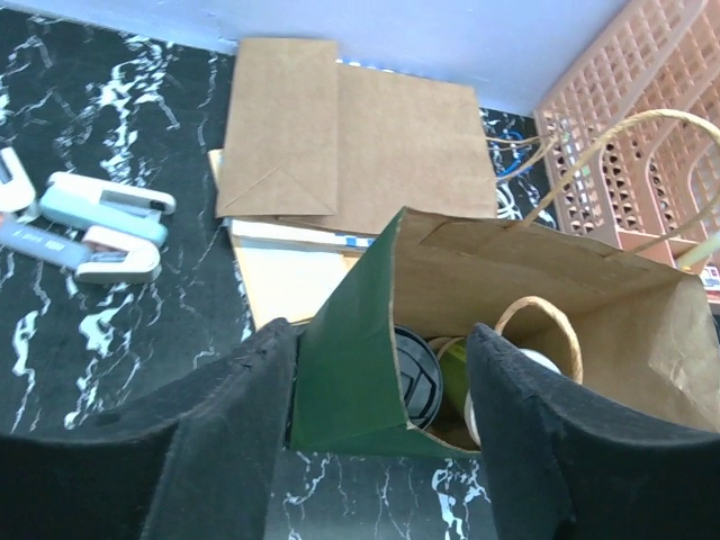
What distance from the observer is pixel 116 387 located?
1.372 ft

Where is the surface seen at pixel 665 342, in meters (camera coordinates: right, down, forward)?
(0.207, 0.049, 0.315)

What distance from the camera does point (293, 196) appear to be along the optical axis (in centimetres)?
48.5

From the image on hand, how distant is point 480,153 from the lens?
59.6 centimetres

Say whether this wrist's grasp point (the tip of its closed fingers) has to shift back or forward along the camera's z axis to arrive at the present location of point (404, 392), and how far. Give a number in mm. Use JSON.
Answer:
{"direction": "forward", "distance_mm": 195}

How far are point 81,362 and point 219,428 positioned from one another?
39.4 cm

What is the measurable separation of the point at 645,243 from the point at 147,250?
1.832 feet

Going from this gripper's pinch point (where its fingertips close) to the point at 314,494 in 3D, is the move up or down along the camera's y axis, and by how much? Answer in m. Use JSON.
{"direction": "down", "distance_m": 0.181}

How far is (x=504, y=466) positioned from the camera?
0.104 m

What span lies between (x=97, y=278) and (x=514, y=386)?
432mm

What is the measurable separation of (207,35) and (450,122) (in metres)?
0.310

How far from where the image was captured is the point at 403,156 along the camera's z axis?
22.46 inches

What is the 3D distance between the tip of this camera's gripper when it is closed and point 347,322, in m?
0.154

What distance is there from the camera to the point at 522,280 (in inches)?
13.57

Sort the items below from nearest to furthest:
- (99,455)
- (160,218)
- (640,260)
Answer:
(99,455) < (640,260) < (160,218)

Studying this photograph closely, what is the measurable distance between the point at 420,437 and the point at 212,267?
12.24 inches

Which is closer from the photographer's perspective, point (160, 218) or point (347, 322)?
point (347, 322)

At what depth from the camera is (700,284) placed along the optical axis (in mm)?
308

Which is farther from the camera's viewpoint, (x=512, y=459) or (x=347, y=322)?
(x=347, y=322)

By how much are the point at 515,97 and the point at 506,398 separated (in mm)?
705

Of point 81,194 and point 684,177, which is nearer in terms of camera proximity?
point 81,194

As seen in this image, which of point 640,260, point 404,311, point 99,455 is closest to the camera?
point 99,455

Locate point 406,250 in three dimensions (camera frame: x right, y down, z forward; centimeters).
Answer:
(2.9, -1.2, 30.1)

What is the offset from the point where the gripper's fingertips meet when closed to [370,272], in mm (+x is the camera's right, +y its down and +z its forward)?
(1, -18, 123)

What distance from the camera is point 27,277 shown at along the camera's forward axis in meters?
0.430

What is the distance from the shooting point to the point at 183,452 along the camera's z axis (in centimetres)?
7.2

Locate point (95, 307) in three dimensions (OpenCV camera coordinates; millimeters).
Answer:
(-232, 33, 437)
